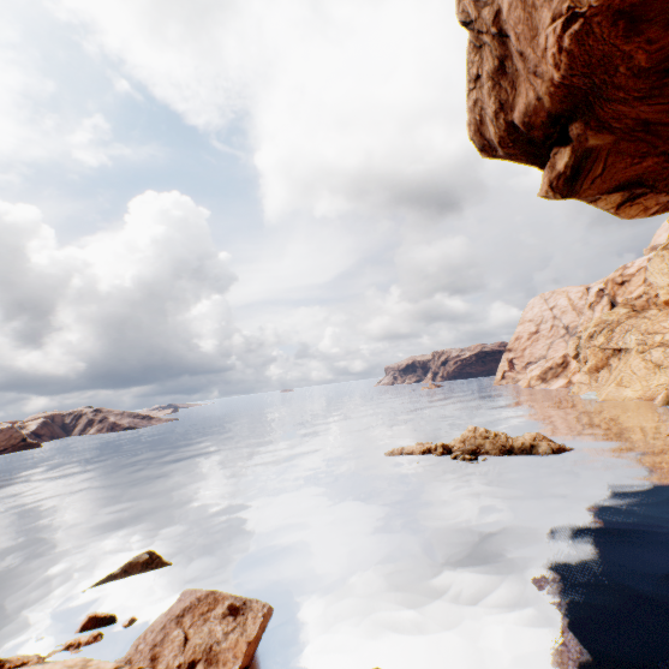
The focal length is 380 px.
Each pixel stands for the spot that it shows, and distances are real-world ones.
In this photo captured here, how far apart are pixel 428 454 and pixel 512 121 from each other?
1203 inches

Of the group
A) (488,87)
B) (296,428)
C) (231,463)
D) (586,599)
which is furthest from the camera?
(296,428)

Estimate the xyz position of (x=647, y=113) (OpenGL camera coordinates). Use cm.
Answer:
(1303, 915, -1644)

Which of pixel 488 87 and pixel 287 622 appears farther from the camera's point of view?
pixel 488 87

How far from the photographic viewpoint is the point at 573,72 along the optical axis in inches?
638

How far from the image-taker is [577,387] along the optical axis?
72827 mm

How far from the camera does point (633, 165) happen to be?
1841 cm

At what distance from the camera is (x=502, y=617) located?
44.8 feet

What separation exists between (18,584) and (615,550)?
3124cm

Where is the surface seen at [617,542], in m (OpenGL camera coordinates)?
(13.22, -9.75, -17.91)

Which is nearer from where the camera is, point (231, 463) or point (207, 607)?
point (207, 607)

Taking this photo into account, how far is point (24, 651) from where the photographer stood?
15.0 meters

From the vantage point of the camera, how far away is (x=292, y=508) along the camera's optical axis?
28.4m

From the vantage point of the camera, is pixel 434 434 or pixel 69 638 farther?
pixel 434 434

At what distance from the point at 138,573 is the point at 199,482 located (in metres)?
20.6

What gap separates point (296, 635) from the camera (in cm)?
1397

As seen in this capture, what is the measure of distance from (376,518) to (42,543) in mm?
24604

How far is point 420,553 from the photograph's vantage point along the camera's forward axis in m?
19.1

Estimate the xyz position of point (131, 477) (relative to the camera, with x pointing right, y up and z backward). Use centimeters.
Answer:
(-2597, -1837, -4825)

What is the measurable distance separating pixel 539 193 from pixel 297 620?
25.7m

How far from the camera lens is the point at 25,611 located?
59.3 feet

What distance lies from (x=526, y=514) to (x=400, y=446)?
24.5 m

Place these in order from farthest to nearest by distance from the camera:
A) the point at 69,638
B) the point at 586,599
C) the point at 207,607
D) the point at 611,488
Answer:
the point at 611,488 > the point at 69,638 > the point at 586,599 > the point at 207,607
